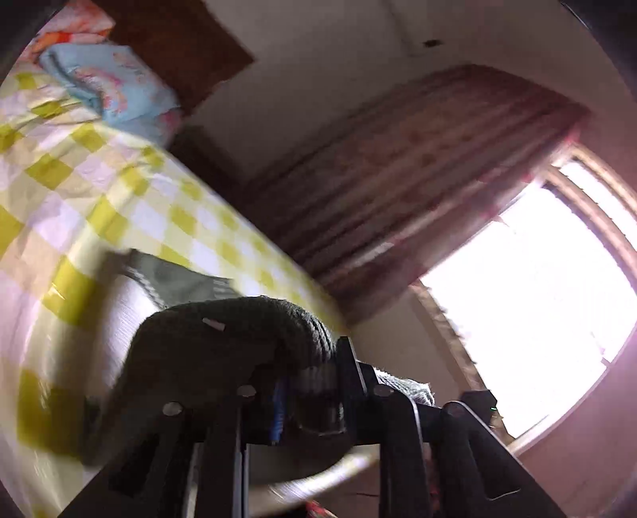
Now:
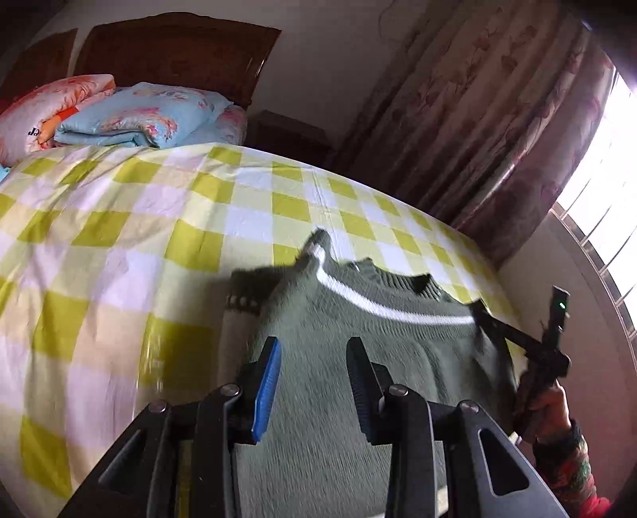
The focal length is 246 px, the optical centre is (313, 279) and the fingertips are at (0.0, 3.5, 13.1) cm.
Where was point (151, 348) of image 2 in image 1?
[57, 282]
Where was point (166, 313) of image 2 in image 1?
[74, 260]
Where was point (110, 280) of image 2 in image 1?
[44, 216]
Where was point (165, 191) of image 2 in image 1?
[101, 166]
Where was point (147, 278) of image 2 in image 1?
[70, 228]
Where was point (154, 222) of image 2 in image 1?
[87, 188]
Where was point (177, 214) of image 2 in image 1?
[104, 189]
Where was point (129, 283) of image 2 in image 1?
[56, 226]
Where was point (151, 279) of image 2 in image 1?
[72, 230]
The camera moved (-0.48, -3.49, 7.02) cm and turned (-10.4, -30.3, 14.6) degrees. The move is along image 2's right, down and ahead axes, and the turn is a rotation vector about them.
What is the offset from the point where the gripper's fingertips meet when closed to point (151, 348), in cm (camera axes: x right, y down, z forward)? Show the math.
Match in image 1: (57, 282)
Lens distortion: too large to triangulate
Depth ≈ 14.6 cm
Right of the camera ≈ -11.8 cm
Down from the camera ≈ 5.0 cm
From the fingertips = (right, down, depth) - fingertips = (-11.8, 5.0, 14.6) - (0.0, 3.5, 13.1) = (-11.8, 1.5, 1.5) cm
Between the fingers? no
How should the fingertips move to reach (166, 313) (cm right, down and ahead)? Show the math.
Match in image 1: (74, 260)
Lens distortion: too large to triangulate
Depth ≈ 16.8 cm
Right of the camera ≈ -11.7 cm
Down from the camera ≈ 2.7 cm
From the fingertips = (right, down, depth) - fingertips = (-11.7, 2.7, 16.8) - (0.0, 3.5, 13.1) = (-11.7, -0.8, 3.7) cm
Between the fingers? no
